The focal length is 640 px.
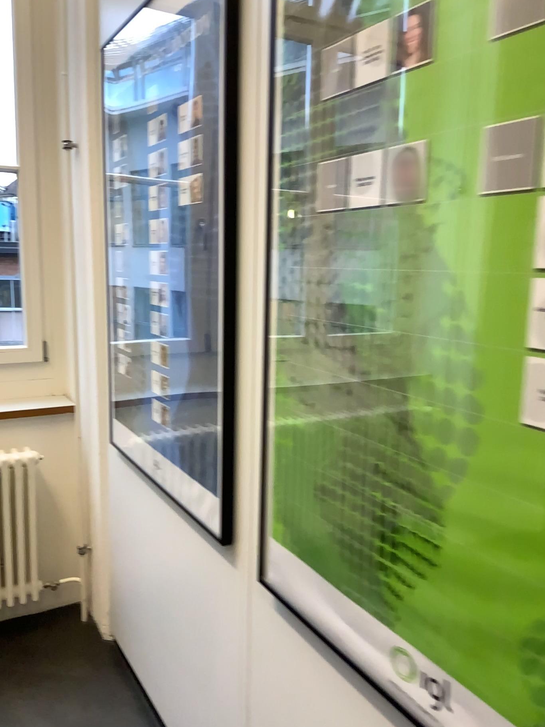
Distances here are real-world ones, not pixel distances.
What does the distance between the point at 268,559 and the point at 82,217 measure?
135cm

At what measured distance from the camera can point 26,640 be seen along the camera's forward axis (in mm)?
2480

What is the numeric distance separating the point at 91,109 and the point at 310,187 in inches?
53.1

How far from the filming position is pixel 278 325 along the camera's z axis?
114 cm

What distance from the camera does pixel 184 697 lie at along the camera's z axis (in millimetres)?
1797

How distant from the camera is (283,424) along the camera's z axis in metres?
1.16

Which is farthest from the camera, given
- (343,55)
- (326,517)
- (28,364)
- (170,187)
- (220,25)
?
(28,364)

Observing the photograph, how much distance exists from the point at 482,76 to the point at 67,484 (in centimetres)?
236

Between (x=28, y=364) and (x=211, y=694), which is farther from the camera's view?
(x=28, y=364)

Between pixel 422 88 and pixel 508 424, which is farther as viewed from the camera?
pixel 422 88

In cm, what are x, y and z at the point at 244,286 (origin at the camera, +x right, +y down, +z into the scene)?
(-6, -16, 131)

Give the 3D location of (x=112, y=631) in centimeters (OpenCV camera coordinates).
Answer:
(-62, 104, 248)

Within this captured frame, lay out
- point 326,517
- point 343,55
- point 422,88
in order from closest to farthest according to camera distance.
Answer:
point 422,88 < point 343,55 < point 326,517

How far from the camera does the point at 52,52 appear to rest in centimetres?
253

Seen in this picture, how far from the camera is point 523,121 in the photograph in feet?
2.26

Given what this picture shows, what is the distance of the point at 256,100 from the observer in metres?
1.22

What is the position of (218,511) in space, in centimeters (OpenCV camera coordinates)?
(-13, 34, 149)

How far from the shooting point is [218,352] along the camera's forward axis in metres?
1.41

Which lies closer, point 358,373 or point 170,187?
point 358,373

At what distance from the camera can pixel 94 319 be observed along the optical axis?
2.15 m

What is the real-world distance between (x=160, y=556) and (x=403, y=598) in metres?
1.15

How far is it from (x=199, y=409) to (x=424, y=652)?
31.1 inches

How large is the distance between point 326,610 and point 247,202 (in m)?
0.77
